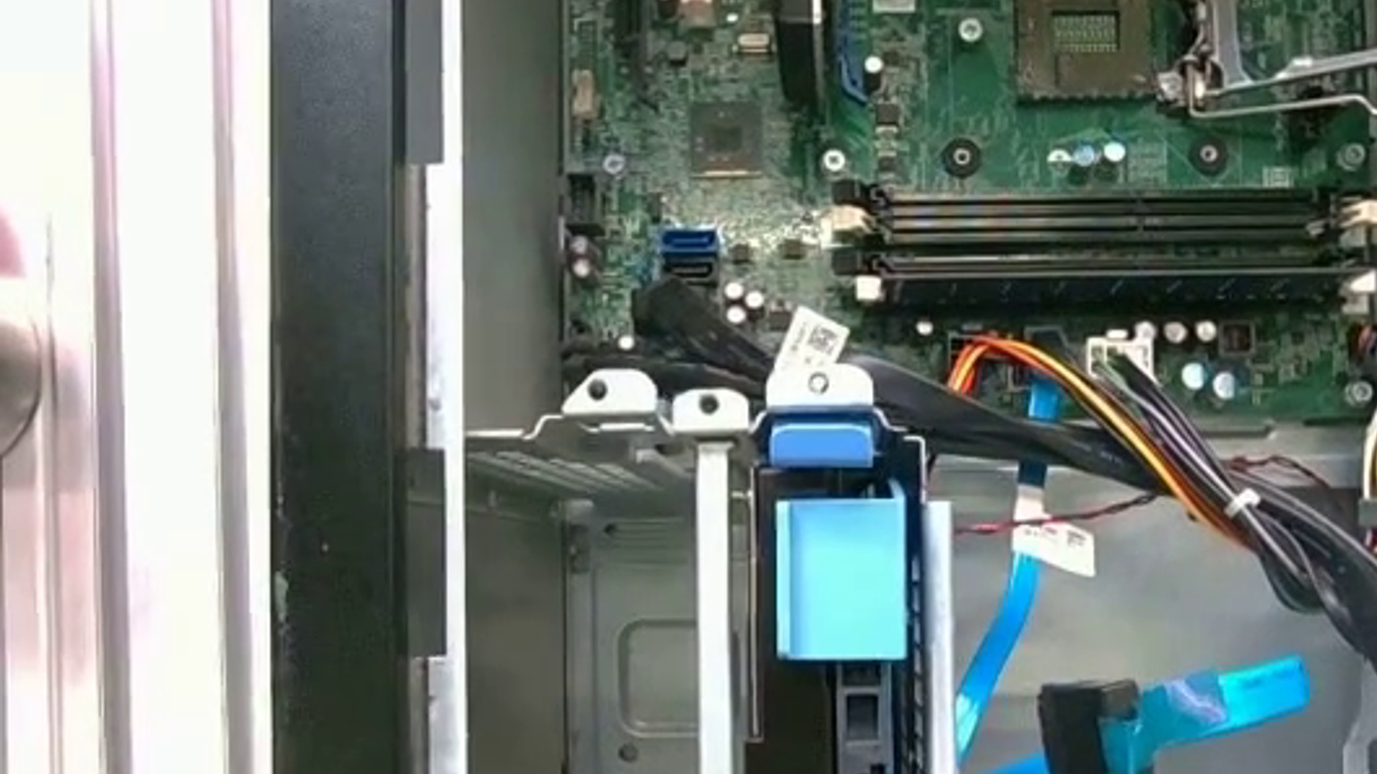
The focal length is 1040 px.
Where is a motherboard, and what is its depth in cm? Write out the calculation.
Location: (902, 120)
Opposite edges: (570, 164), (1373, 164)
Span in pixels = 1373 - 570 = 803 px
Physical span ≈ 24.3 cm
Distance = focal length * physical span / span in pixels = 1040 * 24.3 / 803 = 31.5 cm
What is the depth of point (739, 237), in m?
0.310
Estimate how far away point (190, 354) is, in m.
0.329
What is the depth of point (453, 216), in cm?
15.9
